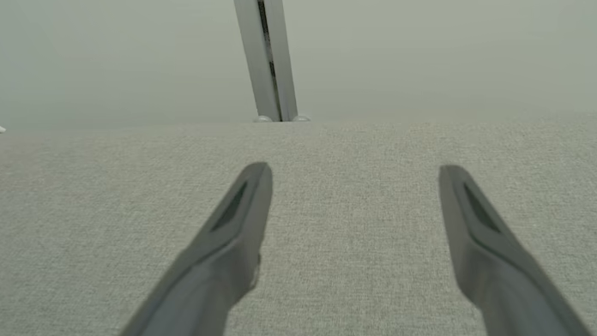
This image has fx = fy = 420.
Q: Has the surface at (47,37) got more than 30 cm of space between it and the camera?
A: Yes.
Q: So how far away from us is the surface at (518,99) in this picture? (in cm)
A: It's 70.9 cm away.
Q: Is the camera more than 83 cm away from the surface at (118,146)?
A: No.
Q: Say whether the surface at (307,249) is located less than 55 cm from the camera that shot this.
A: Yes.
Q: What's the as-the-crow-flies distance from the surface at (47,37) to the surface at (118,146)? (in cm)
A: 46.6 cm or so.
Q: Please verify whether the lens is less than 87 cm from the surface at (289,152).
A: Yes.
